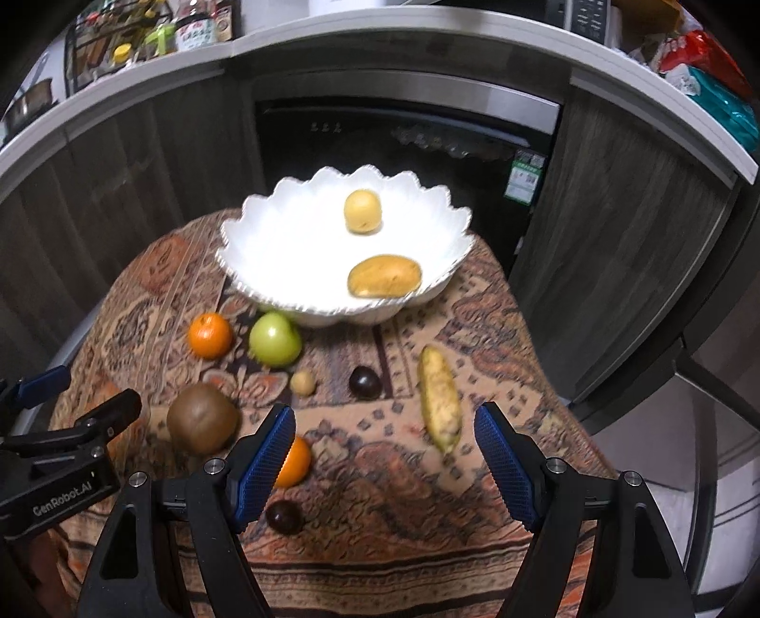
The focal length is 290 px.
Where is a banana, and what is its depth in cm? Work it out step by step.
Position in the image: (439, 396)
Edge pixels: (420, 403), (459, 395)
Apparent size = sqrt((459 - 420)**2 + (403 - 395)**2) = 40 px
Physical size ~ 3.1 cm
Distance from the camera = focal length * physical size / apparent size = 290 * 3.1 / 40 = 22.5 cm
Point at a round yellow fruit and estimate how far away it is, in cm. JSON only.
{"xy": [363, 210], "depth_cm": 35.2}
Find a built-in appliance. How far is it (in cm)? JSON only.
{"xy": [403, 138], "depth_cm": 41.5}
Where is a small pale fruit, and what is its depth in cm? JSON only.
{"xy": [303, 383], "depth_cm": 23.3}
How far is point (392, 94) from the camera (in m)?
0.359
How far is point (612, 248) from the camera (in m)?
0.362
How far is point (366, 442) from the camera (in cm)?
21.9
